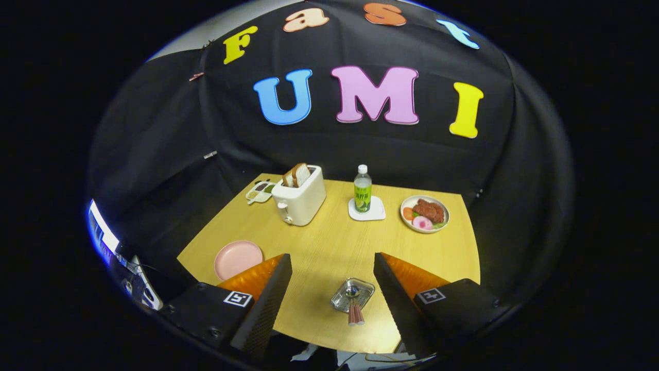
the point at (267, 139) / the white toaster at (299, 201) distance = 20.2 inches.
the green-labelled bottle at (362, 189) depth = 21.4 inches.
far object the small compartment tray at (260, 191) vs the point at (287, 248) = The small compartment tray at (260, 191).
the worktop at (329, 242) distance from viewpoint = 20.7 inches.
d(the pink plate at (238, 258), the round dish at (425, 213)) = 26.8 inches.
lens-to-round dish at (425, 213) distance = 20.9 inches.
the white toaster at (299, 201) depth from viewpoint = 21.0 inches.
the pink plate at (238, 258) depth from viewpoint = 18.7 inches.
